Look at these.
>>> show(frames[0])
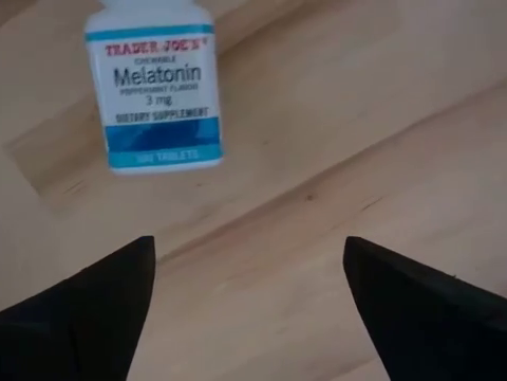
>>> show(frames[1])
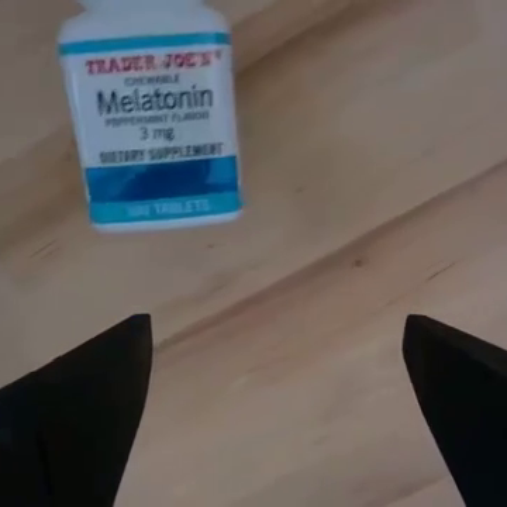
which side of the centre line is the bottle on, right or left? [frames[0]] left
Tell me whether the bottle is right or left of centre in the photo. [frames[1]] left
